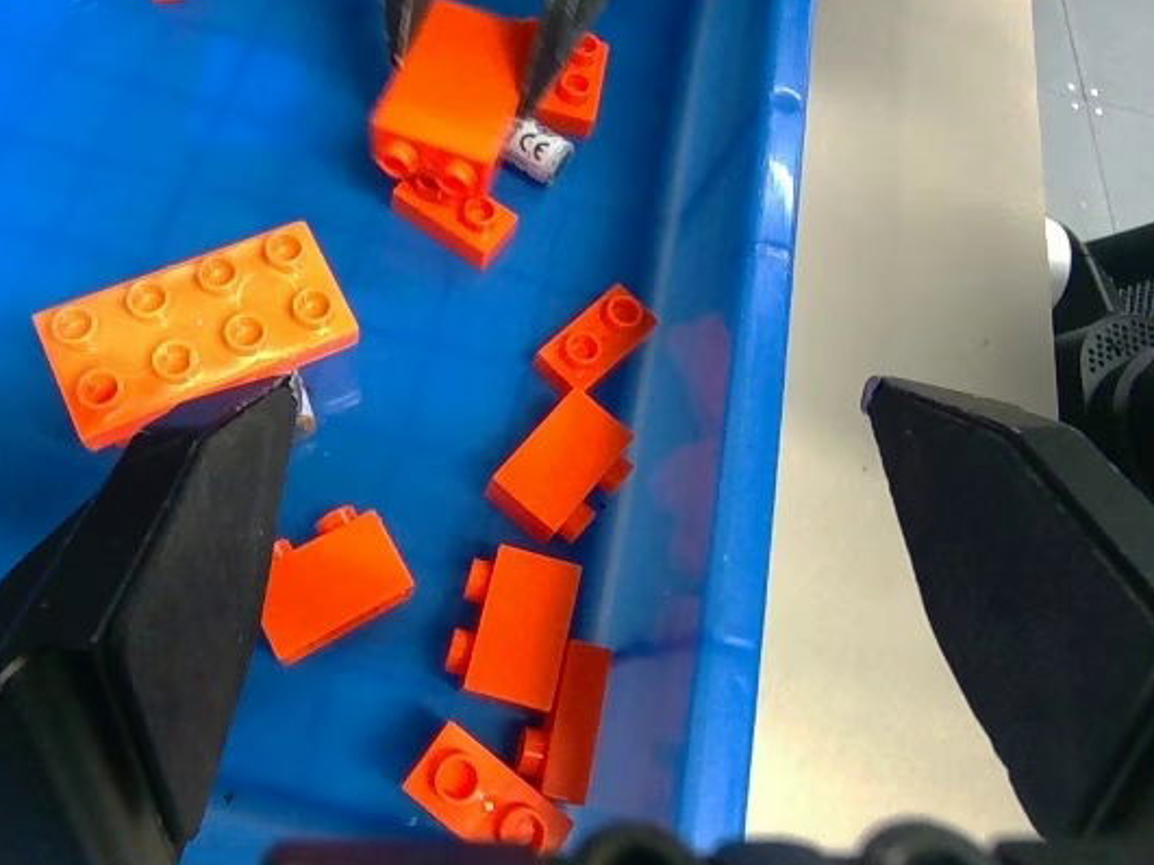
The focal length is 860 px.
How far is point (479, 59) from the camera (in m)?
0.208
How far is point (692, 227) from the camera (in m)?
0.204
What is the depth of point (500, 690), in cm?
16.2
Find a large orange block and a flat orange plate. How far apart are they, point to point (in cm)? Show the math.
Large orange block: pixel (459, 111), depth ≈ 20.1 cm
Flat orange plate: pixel (196, 329), depth ≈ 17.2 cm
Difference in the image plane ≈ 7.3 cm
Depth difference = 20.1 - 17.2 = 2.9 cm
Distance = sqrt(difference in the image plane^2 + depth difference^2) = sqrt(7.3^2 + 2.9^2) = 7.9 cm
